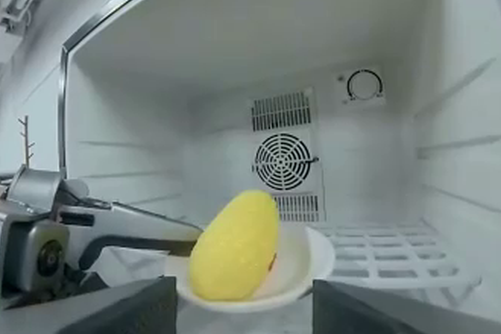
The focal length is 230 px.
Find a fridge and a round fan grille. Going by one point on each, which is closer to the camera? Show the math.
Fridge: pixel (369, 5), depth ≈ 16.9 cm
Round fan grille: pixel (284, 160), depth ≈ 31.7 cm
Comparison: 16.9 < 31.7
Closer: fridge
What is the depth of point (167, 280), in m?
0.10
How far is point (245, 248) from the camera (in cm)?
11.8
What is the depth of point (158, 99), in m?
0.34
